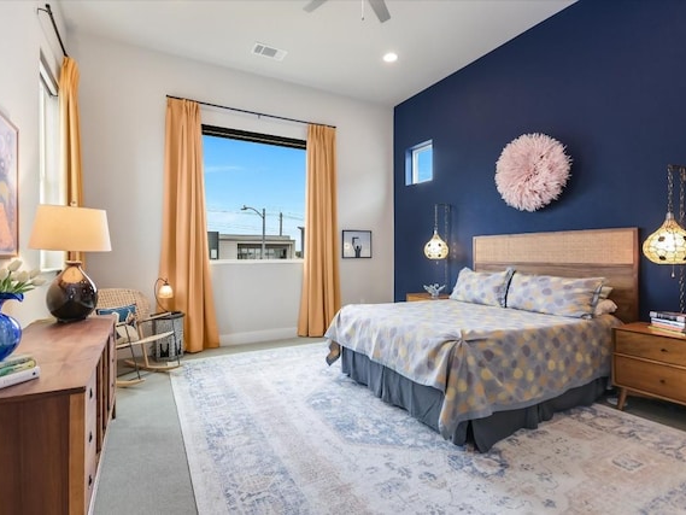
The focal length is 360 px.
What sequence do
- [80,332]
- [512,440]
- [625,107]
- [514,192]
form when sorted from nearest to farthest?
[80,332] < [512,440] < [625,107] < [514,192]

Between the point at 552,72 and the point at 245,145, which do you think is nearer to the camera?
the point at 552,72

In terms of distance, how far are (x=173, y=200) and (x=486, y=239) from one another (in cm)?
369

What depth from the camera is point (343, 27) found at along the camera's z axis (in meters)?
3.69

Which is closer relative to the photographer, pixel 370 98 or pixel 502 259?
pixel 502 259

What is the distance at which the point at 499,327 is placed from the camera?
2517 mm

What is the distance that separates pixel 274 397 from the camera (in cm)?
293

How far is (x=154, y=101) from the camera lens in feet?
13.4

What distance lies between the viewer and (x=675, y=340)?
248cm

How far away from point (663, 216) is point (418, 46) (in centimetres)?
287

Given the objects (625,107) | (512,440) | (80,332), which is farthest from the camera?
(625,107)

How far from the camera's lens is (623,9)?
316cm

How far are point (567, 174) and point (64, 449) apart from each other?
4.08 m

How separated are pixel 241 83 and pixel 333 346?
3.49 meters

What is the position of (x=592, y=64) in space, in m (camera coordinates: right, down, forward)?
(2.27, -1.76, 3.40)

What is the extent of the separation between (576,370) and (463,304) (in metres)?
1.21

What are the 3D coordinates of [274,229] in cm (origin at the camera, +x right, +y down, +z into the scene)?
(-97, -39, 506)

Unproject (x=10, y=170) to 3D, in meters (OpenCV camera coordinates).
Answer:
(-1.83, -0.48, 1.94)

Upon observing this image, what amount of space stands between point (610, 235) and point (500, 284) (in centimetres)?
98

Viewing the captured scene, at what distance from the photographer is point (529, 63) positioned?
390cm

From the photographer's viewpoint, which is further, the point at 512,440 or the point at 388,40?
the point at 388,40

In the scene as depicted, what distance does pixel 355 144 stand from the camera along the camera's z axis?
550cm

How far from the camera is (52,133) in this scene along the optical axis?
132 inches
